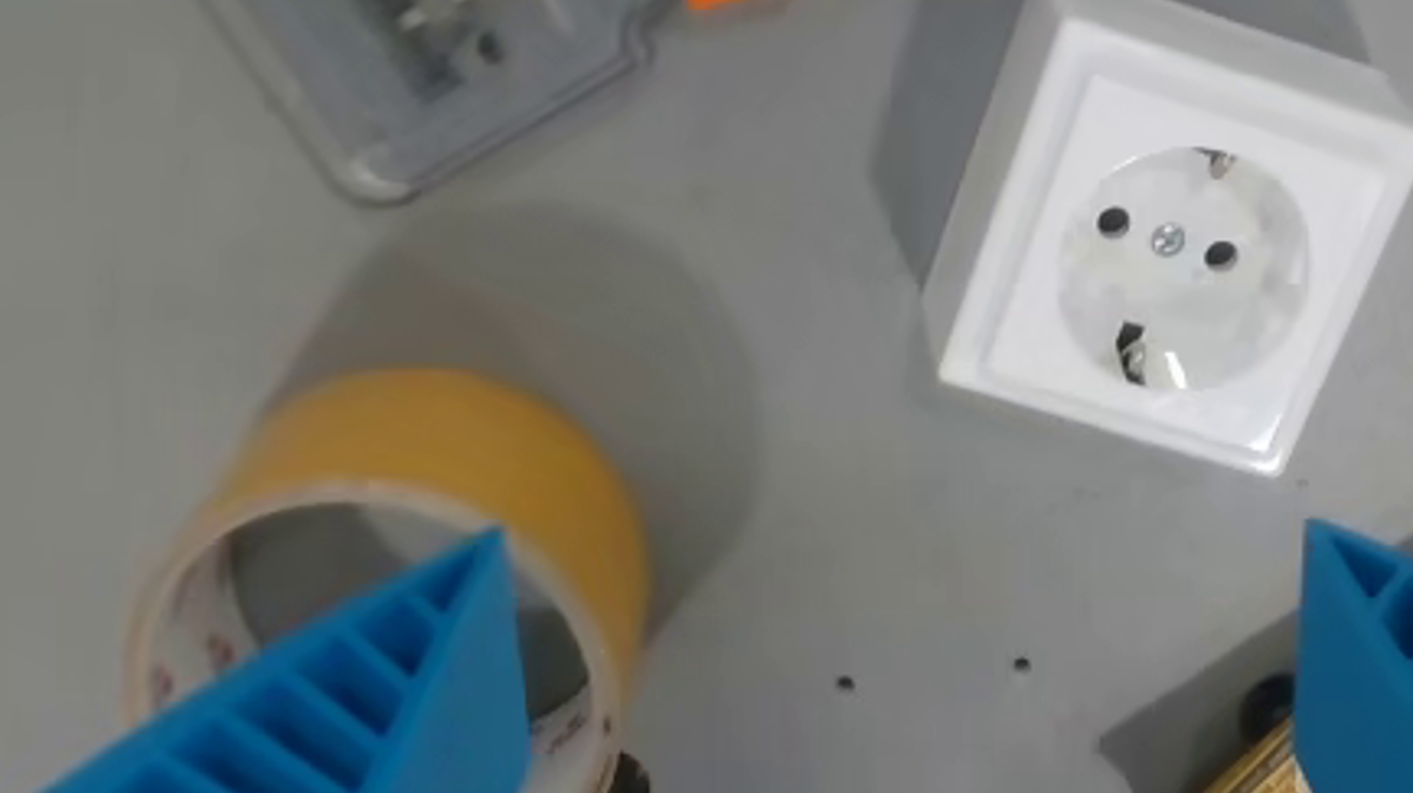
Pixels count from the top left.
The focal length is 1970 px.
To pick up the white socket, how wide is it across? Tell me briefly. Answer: For the white socket, the width is 6.8 centimetres.
